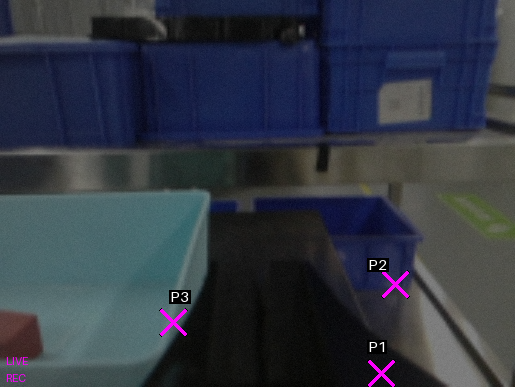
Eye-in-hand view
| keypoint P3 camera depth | 0.22 m |
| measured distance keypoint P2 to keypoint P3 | 1.15 m |
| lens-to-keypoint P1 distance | 0.07 m |
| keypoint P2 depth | 1.24 m |
